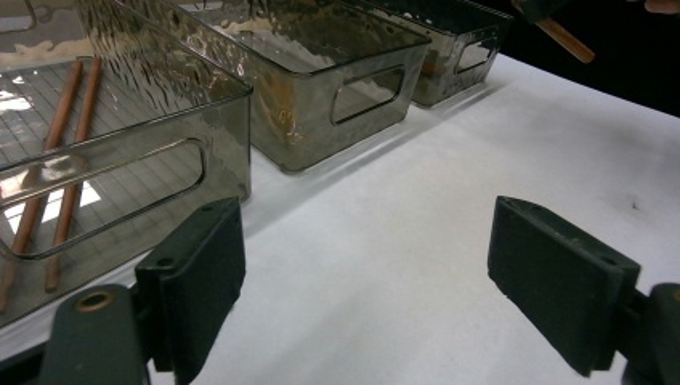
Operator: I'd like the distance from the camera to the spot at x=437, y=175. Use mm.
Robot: Looks like 280 mm.
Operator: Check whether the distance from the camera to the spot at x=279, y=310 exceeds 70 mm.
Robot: yep
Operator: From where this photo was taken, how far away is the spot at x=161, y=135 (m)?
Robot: The spot at x=161, y=135 sits about 0.152 m away.
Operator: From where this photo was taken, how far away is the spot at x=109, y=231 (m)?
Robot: The spot at x=109, y=231 sits about 0.160 m away.
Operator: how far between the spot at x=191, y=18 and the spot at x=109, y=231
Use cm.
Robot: approx 17.0 cm
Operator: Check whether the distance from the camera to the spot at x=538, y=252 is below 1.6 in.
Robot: nope
